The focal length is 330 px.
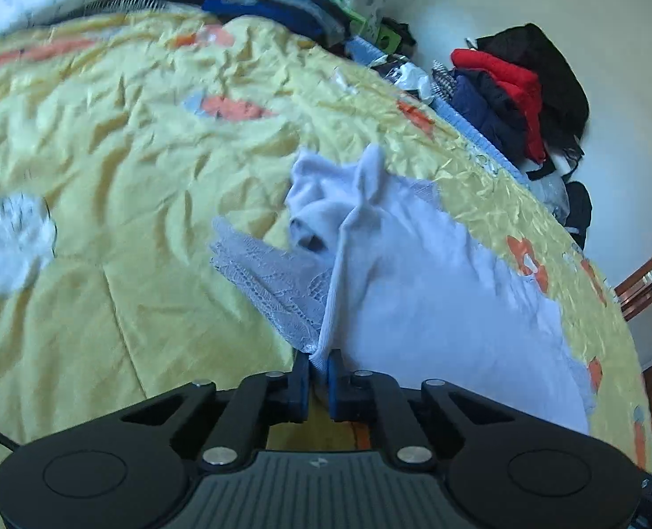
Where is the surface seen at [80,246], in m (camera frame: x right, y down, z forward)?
(-0.127, -0.011, 0.138)

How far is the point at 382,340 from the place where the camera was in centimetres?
17.7

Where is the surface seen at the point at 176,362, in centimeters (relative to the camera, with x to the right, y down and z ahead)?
(-6.7, 4.4, 13.4)

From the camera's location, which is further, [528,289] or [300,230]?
[528,289]

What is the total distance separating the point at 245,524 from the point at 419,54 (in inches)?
109.93

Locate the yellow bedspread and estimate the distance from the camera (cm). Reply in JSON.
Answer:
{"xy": [122, 170], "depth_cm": 17.9}

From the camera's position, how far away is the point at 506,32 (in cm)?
129.0

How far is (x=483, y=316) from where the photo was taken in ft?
0.809

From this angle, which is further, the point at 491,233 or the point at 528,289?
the point at 491,233

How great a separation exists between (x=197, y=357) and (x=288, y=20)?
638 mm

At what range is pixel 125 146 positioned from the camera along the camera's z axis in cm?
19.1

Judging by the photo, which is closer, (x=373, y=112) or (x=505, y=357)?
(x=505, y=357)

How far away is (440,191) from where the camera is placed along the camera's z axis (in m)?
0.388

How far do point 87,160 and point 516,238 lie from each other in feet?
1.671

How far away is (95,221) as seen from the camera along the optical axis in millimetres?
150

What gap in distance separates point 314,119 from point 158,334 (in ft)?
0.935

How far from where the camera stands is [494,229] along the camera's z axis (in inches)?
16.10

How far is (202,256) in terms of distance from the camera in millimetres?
174
